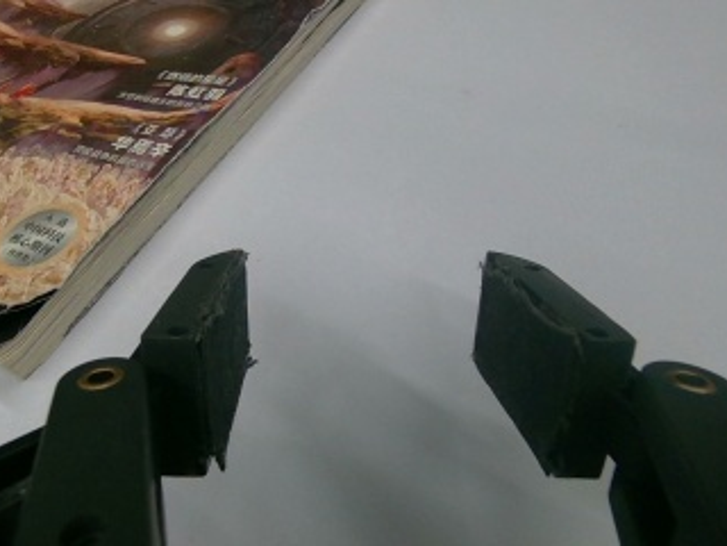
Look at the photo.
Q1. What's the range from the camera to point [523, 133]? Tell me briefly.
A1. Depth: 0.184 m.

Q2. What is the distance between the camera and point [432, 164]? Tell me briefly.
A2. Somewhere near 0.173 m.

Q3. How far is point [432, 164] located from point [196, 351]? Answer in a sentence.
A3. My estimate is 0.125 m.

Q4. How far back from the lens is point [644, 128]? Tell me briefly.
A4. Depth: 0.186 m.

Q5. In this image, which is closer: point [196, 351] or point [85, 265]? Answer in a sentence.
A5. It looks like point [196, 351] is nearer.

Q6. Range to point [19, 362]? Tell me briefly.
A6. Maybe 0.118 m.

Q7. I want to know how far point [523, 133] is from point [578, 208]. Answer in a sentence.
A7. I get 0.039 m.

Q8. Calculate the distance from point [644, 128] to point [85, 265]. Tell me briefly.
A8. Straight line: 0.192 m.

